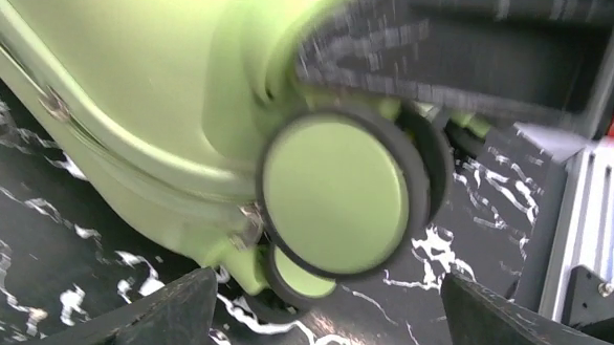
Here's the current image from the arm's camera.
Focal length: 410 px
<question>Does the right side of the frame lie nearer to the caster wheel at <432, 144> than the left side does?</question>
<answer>yes</answer>
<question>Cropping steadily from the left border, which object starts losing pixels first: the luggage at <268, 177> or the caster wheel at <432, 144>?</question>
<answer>the luggage</answer>
